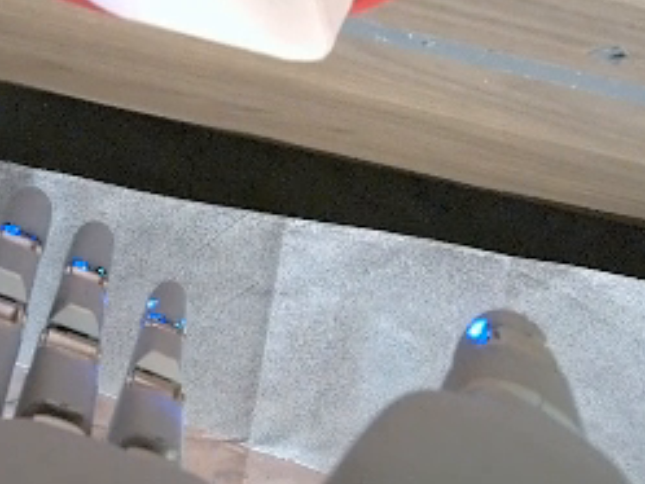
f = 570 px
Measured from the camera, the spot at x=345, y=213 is 57.3cm away.
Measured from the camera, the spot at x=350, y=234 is 55.8cm away.
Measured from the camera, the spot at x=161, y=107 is 50.3cm away.
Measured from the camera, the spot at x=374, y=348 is 56.2cm away.
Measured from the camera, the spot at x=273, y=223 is 53.0cm away.
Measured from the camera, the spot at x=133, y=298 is 48.3cm away.
